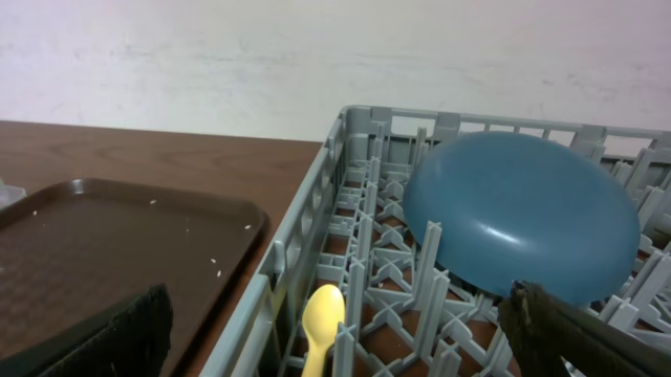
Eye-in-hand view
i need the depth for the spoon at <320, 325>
25.0 centimeters
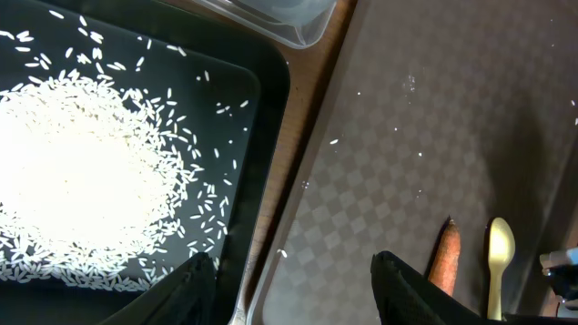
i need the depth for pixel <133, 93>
18.8 centimeters
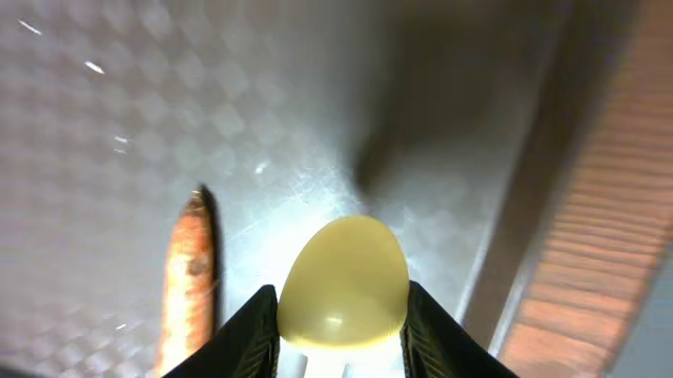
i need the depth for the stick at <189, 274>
14.7 centimeters
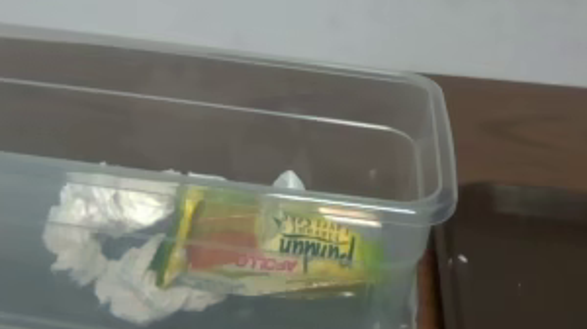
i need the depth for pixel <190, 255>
27.5 centimeters
